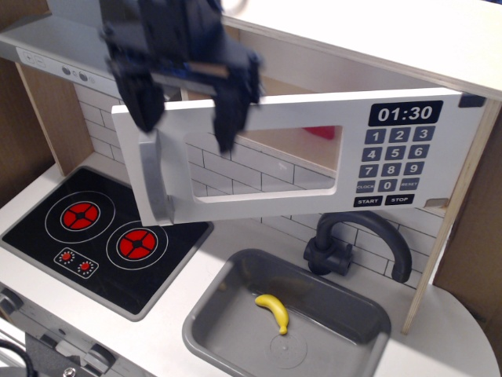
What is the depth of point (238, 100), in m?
0.269
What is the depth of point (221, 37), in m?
0.272
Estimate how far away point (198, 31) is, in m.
0.258
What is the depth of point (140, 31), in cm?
27.8
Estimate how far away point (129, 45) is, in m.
0.271
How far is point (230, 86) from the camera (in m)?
0.266
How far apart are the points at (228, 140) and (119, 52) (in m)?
0.083
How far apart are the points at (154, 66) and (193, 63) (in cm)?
3.8
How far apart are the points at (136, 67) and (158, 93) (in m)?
0.034
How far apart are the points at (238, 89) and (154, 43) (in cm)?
5.1
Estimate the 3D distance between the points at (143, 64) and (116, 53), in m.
0.019
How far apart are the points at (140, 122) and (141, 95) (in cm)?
2.1
